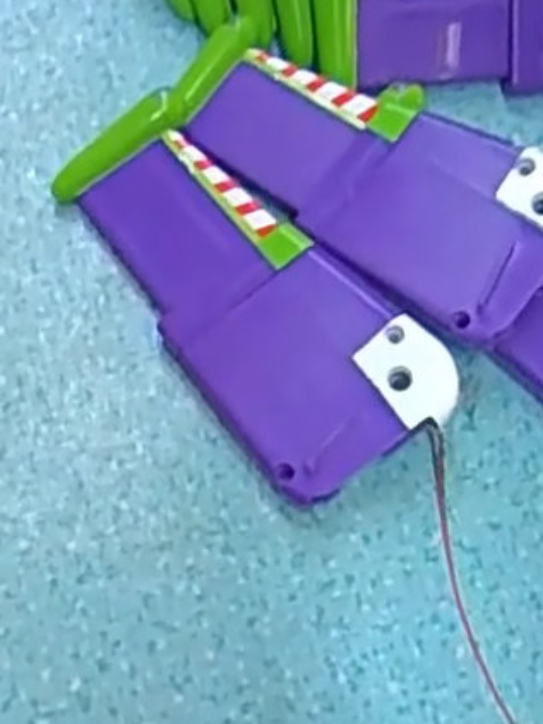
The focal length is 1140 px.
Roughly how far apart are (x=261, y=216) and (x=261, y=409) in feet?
0.174

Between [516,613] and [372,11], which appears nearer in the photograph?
[516,613]

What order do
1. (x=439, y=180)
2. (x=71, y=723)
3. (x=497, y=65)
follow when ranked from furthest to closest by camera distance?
(x=497, y=65) > (x=439, y=180) > (x=71, y=723)

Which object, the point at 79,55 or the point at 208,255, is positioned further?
the point at 79,55

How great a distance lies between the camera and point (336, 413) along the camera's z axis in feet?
0.925

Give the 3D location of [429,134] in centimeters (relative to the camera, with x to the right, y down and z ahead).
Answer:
(4.2, -6.0, 30.6)

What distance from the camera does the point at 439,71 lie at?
33.6cm

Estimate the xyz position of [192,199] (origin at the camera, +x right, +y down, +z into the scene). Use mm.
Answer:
(-22, -44, 310)

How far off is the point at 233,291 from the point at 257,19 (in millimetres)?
89

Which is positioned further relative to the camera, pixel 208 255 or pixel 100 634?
pixel 208 255

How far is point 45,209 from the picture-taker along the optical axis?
318 mm

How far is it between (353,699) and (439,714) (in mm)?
20

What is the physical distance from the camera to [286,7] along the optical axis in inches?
12.99

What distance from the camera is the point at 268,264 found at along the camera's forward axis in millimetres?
296

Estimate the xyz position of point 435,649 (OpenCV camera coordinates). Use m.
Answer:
(0.040, 0.070, 0.278)

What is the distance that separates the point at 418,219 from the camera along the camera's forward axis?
0.299 metres

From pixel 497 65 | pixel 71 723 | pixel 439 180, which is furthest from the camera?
pixel 497 65

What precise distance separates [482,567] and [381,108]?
12.4 centimetres

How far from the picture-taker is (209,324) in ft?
0.962

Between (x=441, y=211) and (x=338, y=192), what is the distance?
28 millimetres

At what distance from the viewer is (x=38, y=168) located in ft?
1.064

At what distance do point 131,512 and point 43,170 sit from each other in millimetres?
105

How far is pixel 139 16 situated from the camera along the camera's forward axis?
13.83 inches
